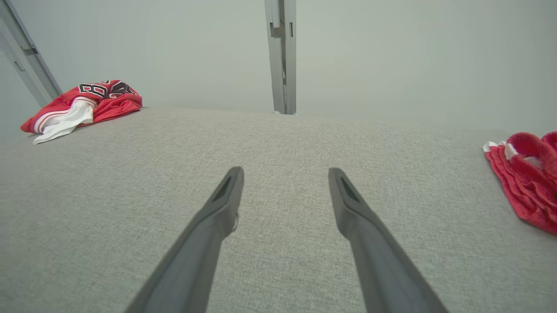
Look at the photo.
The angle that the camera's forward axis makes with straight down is 52°.
